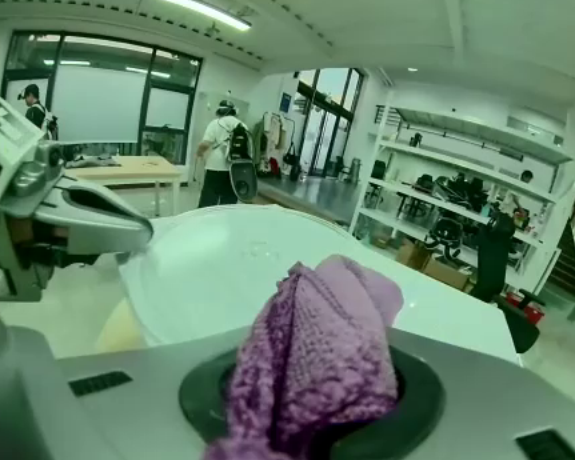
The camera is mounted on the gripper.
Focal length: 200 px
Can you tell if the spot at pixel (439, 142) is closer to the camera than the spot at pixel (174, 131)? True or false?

false

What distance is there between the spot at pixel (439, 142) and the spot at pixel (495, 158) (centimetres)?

Roughly 202 cm.

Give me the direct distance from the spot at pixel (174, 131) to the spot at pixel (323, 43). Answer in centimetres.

About 311 cm apart.

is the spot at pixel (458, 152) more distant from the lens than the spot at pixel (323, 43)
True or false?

true

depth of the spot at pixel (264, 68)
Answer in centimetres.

It's 353 cm away.

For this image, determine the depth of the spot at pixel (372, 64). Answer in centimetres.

217 cm from the camera.

